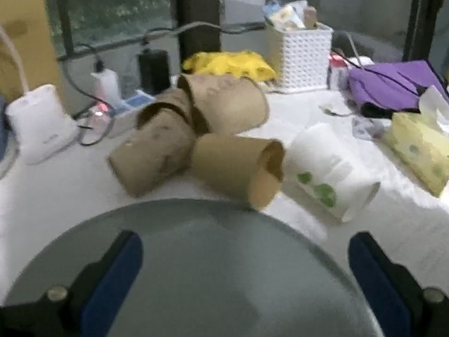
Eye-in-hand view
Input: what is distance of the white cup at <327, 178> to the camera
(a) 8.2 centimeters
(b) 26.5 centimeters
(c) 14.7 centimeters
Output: (b)
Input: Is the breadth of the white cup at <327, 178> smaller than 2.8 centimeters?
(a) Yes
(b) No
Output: (b)
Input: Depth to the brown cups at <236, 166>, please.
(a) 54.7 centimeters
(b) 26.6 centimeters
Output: (b)
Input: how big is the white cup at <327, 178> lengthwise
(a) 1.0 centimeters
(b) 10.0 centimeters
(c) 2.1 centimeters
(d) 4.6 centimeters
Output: (b)
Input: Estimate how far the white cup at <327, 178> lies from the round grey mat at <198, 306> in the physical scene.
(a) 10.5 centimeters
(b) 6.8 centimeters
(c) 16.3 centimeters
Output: (c)
